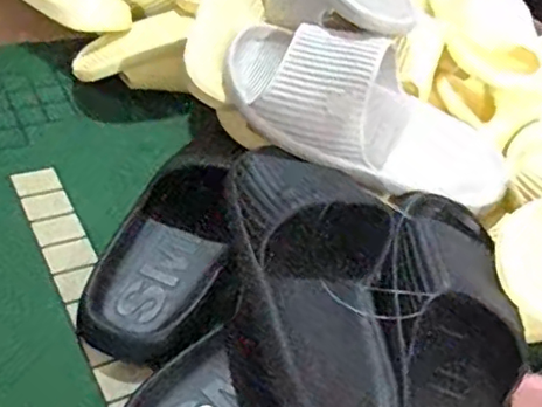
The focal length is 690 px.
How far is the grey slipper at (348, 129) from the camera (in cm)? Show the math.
Edges: (224, 61), (507, 177)
Real size across the view ≈ 25.9 cm
Size in pixels = √((507 − 224)² + (177 − 61)²) = 306 px
Distance = focal length × real size / size in pixels = 690 × 25.9 / 306 = 58.4 cm
